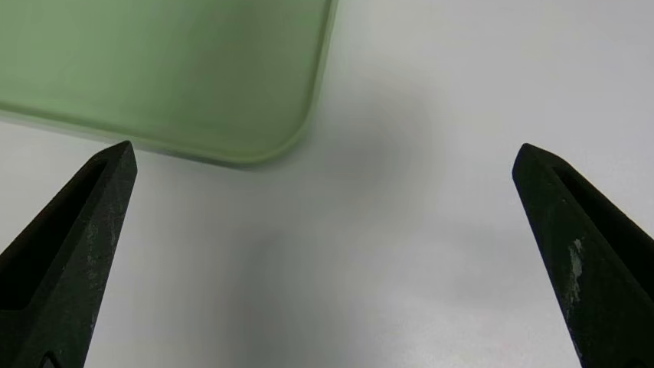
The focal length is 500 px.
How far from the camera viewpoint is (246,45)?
0.806ft

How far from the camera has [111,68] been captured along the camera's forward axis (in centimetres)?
24.9

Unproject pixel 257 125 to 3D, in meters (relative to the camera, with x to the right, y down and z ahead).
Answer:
(-0.035, -0.029, 0.244)

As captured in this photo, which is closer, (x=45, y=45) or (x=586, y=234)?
(x=586, y=234)

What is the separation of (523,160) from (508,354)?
5.84 inches

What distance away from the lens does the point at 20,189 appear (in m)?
0.25

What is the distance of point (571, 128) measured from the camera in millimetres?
238

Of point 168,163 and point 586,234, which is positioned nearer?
point 586,234

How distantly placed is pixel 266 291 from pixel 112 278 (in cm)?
8.1

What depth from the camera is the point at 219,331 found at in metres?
0.24

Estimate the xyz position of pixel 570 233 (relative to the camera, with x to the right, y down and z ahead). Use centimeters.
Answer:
(4.5, 0.9, 9.7)

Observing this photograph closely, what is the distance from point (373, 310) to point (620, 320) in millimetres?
163

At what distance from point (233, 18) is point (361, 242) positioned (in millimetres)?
128

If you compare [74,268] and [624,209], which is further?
[624,209]

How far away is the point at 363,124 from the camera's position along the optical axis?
0.796 feet

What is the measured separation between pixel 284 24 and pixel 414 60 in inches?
2.59

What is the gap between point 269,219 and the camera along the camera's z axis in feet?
0.80

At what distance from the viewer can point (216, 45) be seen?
0.809 feet

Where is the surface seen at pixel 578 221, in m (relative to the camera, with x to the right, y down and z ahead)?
(0.045, 0.007, 0.094)

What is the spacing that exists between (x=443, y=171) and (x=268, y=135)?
3.35 inches

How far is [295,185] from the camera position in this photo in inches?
9.58
